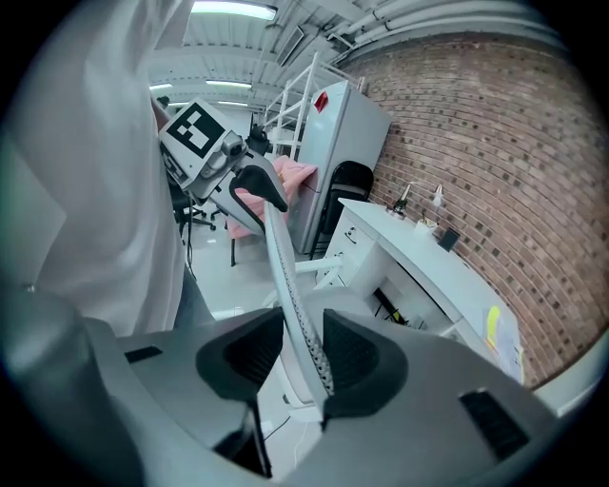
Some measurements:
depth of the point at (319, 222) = 127.7 cm.
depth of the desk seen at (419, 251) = 55.3 cm.
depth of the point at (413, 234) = 71.3 cm.
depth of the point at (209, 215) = 171.5 cm.
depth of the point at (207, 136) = 12.5 cm.
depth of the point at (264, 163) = 20.4 cm.
